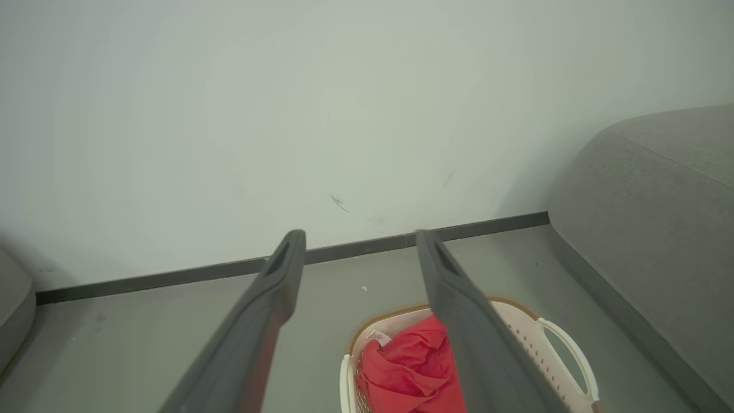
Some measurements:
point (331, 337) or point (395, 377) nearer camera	point (395, 377)
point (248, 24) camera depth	17 inches
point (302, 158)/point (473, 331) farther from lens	point (302, 158)
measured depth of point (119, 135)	19 inches
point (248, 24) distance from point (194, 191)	13 inches
